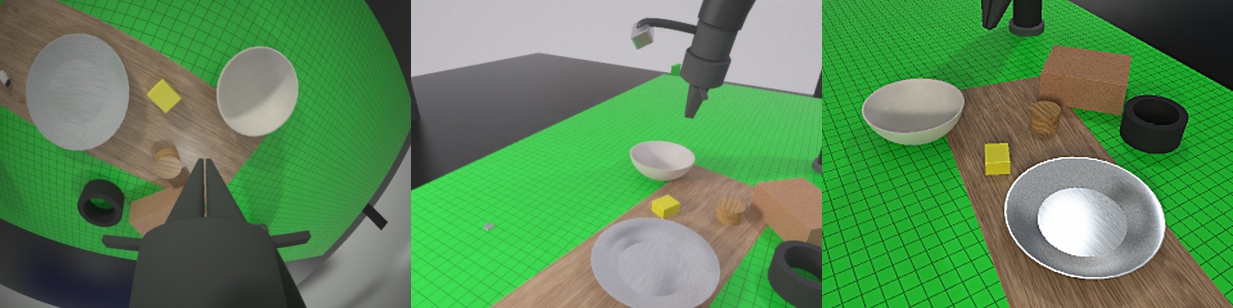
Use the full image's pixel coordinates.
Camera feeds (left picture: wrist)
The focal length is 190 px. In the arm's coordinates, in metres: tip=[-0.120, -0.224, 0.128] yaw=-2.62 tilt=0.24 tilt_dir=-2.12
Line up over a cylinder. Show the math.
Cylinder: pixel (168, 163)
Going straight down, the gripper lands at: (179, 107)
Offset right in the picture ≈ -0.034 m
Offset up in the picture ≈ -0.097 m
Picture right, in the arm's axes = (cos(yaw), sin(yaw)) = (cos(-2.62), sin(-2.62)) = (-0.867, -0.498)
Picture up, in the arm's axes = (-sin(yaw), cos(yaw)) = (0.498, -0.867)
Move = offset right × picture right + offset up × picture up = -0.034 × (-0.867, -0.498) + (-0.097) × (0.498, -0.867) = (-0.019, 0.101) m
New position = tip + move = (-0.120, -0.224) + (-0.019, 0.101) = (-0.139, -0.123) m
Length of the move = √((-0.019)² + 0.101²) = 0.103 m
Lined up to begin with (within 0.02 m)? 0.103 ≥ 0.02, so no
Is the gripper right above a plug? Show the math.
Plug: pixel (4, 78)
Going straight down, the gripper lands at: (179, 107)
Offset right in the picture ≈ -0.357 m
Offset up in the picture ≈ 0.128 m
Picture right, in the arm's axes = (cos(yaw), sin(yaw)) = (cos(-2.62), sin(-2.62)) = (-0.867, -0.498)
Picture up, in the arm's axes = (-sin(yaw), cos(yaw)) = (0.498, -0.867)
Move = offset right × picture right + offset up × picture up = -0.357 × (-0.867, -0.498) + 0.128 × (0.498, -0.867) = (0.373, 0.067) m
New position = tip + move = (-0.120, -0.224) + (0.373, 0.067) = (0.253, -0.157) m
Length of the move = √(0.373² + 0.067²) = 0.379 m
Lined up (within 0.02 m)? 0.379 ≥ 0.02, so no
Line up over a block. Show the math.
Block: pixel (163, 96)
Going straight down, the gripper lands at: (179, 107)
Offset right in the picture ≈ -0.027 m
Offset up in the picture ≈ 0.028 m
Picture right, in the arm's axes = (cos(yaw), sin(yaw)) = (cos(-2.62), sin(-2.62)) = (-0.867, -0.498)
Picture up, in the arm's axes = (-sin(yaw), cos(yaw)) = (0.498, -0.867)
Move = offset right × picture right + offset up × picture up = -0.027 × (-0.867, -0.498) + 0.028 × (0.498, -0.867) = (0.037, -0.011) m
New position = tip + move = (-0.120, -0.224) + (0.037, -0.011) = (-0.083, -0.235) m
Length of the move = √(0.037² + (-0.011)²) = 0.039 m
Lined up to begin with (within 0.02 m)? 0.039 ≥ 0.02, so no
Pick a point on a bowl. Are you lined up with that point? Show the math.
Bowl: pixel (257, 91)
Going straight down, the gripper lands at: (179, 107)
Offset right in the picture ≈ 0.153 m
Offset up in the picture ≈ 0.024 m
Picture right, in the arm's axes = (cos(yaw), sin(yaw)) = (cos(-2.62), sin(-2.62)) = (-0.867, -0.498)
Picture up, in the arm's axes = (-sin(yaw), cos(yaw)) = (0.498, -0.867)
Move = offset right × picture right + offset up × picture up = 0.153 × (-0.867, -0.498) + 0.024 × (0.498, -0.867) = (-0.121, -0.097) m
New position = tip + move = (-0.120, -0.224) + (-0.121, -0.097) = (-0.241, -0.321) m
Length of the move = √((-0.121)² + (-0.097)²) = 0.155 m
Lined up (within 0.02 m)? 0.155 ≥ 0.02, so no
